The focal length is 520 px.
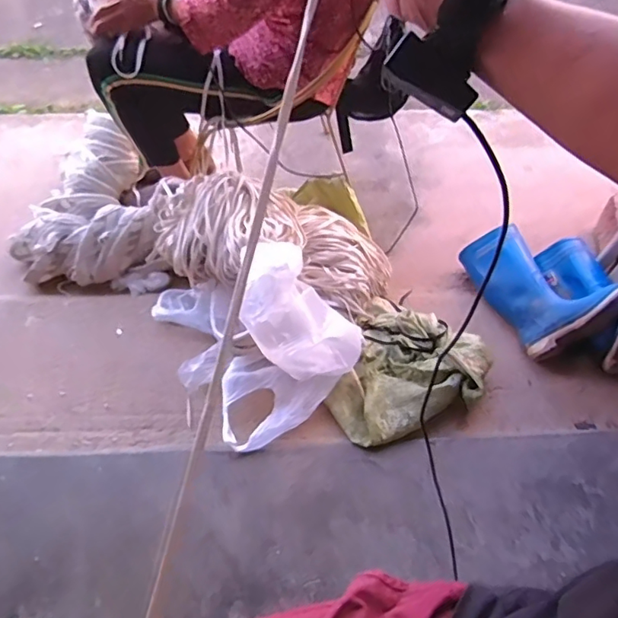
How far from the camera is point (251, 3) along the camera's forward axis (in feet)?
3.12

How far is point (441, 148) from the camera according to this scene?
1572mm

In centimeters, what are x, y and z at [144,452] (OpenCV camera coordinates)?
(-30.9, 27.1, 100.1)

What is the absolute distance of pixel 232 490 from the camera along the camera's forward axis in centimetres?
95.4

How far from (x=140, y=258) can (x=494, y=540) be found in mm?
960

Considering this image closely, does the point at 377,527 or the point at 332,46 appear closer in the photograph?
the point at 377,527

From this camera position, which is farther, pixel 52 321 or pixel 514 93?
pixel 52 321

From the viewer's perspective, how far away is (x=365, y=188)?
1.45 m

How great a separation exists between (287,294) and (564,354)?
0.58 meters

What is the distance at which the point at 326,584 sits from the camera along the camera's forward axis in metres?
0.87

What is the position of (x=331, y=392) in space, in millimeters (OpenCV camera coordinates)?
(45, 166, 1041)

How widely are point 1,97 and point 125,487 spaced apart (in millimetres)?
1452

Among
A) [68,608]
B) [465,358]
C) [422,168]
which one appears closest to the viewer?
[68,608]

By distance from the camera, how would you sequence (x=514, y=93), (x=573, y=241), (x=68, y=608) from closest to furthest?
1. (x=514, y=93)
2. (x=68, y=608)
3. (x=573, y=241)

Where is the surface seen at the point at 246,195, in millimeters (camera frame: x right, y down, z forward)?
(-127, -233, 1093)

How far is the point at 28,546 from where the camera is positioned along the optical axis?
91.1 cm

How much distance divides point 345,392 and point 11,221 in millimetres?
1003

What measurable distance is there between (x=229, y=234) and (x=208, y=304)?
160mm

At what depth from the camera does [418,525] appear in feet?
3.00

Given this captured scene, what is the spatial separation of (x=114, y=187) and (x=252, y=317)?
2.185 ft

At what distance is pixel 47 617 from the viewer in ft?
2.77

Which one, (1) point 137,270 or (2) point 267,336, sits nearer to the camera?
(2) point 267,336

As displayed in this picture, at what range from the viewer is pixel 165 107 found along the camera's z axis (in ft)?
4.49
